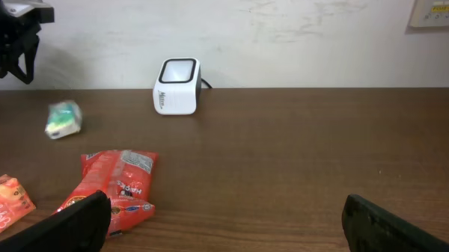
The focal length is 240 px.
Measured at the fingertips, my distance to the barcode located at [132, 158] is twenty-seven centimetres.
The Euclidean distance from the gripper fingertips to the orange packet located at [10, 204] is thirty-two centimetres.
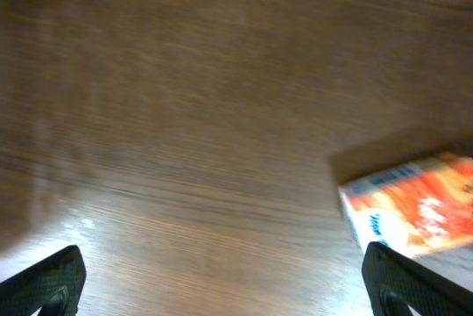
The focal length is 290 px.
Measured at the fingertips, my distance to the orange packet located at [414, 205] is fourteen centimetres.
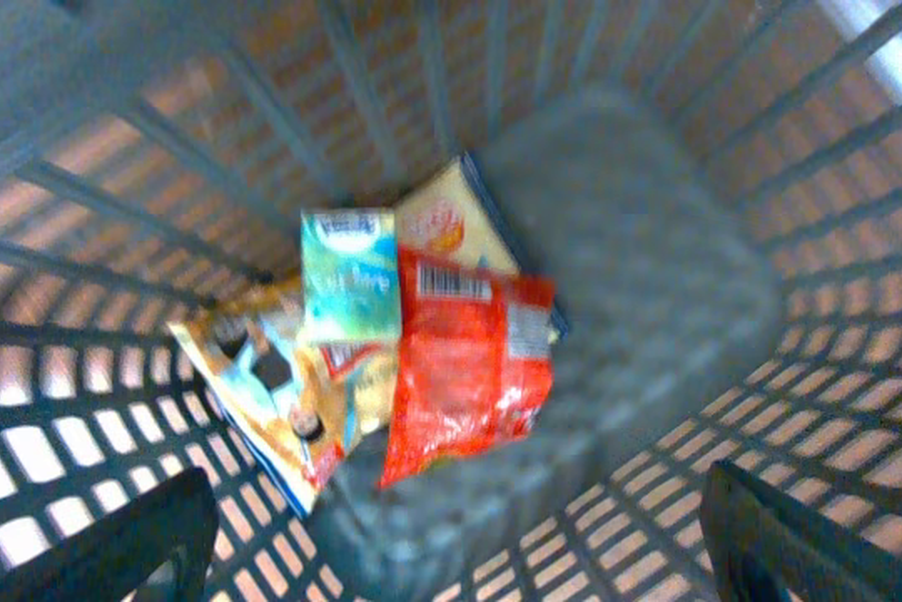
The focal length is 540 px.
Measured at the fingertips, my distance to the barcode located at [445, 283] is twenty-two centimetres.
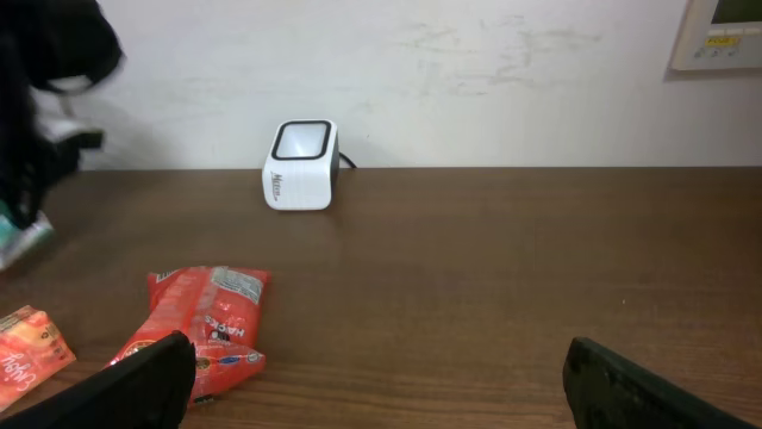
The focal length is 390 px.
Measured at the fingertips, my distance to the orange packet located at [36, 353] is thirty-two centimetres.
